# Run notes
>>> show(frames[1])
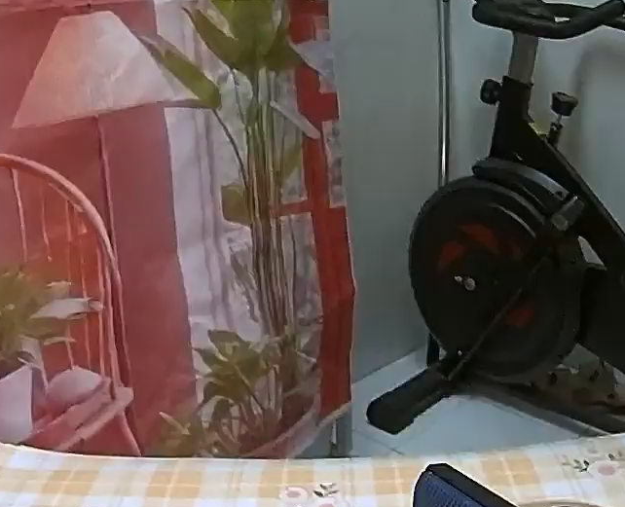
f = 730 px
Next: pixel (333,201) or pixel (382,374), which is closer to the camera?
Pixel (333,201) is closer to the camera.

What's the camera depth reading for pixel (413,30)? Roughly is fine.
Depth: 1.8 m.

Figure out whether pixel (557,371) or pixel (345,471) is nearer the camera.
Going with pixel (345,471).

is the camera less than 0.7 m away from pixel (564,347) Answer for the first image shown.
no

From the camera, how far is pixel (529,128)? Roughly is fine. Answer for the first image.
Depth: 1.4 m.

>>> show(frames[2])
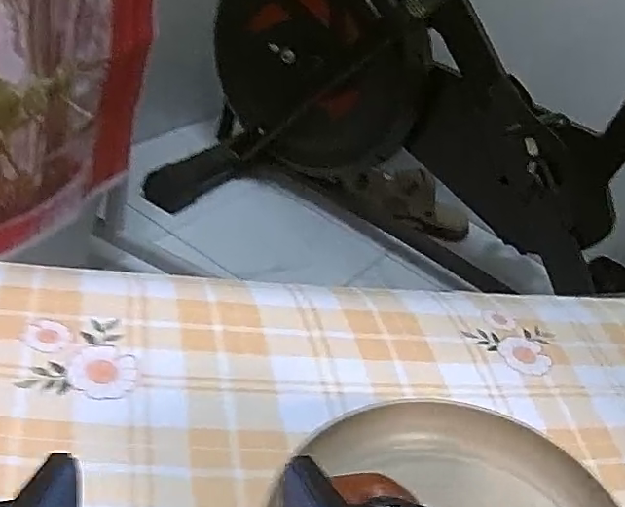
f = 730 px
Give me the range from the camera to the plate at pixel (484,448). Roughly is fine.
Looks like 0.4 m.

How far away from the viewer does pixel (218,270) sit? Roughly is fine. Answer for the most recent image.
Looks like 1.3 m.

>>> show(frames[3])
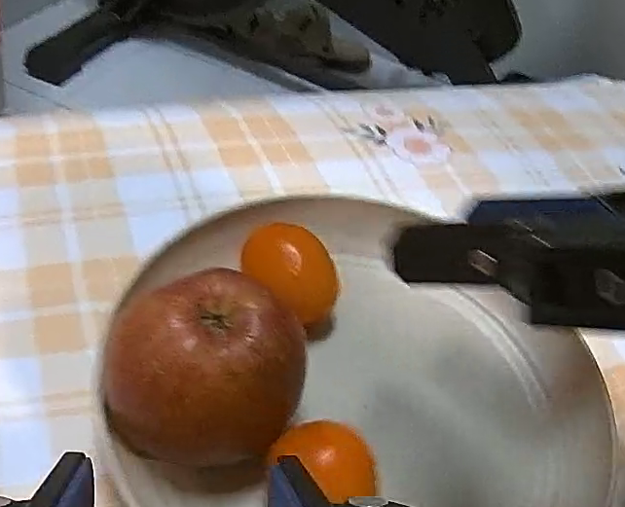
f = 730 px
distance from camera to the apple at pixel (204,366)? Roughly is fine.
Depth: 0.2 m.

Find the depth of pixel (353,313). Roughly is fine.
Its depth is about 0.3 m.

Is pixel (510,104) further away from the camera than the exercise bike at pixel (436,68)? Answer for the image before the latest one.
no

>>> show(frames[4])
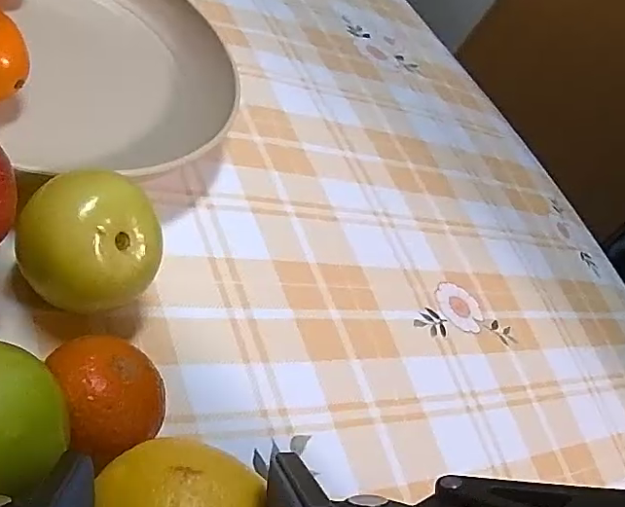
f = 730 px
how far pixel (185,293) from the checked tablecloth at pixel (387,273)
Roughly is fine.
They're about 0.1 m apart.

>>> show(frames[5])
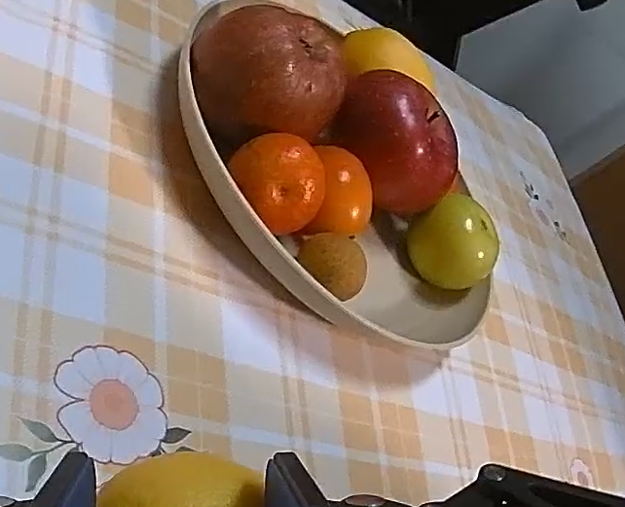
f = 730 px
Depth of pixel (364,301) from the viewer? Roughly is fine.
Roughly 0.3 m from the viewpoint.

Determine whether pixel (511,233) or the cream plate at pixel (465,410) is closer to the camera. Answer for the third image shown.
Pixel (511,233) sits closer.

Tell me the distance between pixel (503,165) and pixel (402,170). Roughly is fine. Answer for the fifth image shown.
About 0.3 m apart.

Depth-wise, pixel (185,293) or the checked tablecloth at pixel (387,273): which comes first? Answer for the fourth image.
Pixel (185,293) is nearer.

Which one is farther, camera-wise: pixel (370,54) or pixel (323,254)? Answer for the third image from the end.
My answer is pixel (370,54).

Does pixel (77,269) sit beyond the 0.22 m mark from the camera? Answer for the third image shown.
yes

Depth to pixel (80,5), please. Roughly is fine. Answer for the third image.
Its depth is about 1.5 m.

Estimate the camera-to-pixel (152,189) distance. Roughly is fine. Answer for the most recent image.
Maybe 0.3 m.

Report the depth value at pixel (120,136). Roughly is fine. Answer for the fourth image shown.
Estimated at 0.3 m.

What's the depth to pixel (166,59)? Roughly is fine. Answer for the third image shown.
Roughly 1.4 m from the viewpoint.

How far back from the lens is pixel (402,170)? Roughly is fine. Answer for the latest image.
About 0.3 m from the camera.

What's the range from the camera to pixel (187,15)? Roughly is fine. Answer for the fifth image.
Somewhere near 0.4 m.

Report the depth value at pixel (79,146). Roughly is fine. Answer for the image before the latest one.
Estimated at 0.3 m.

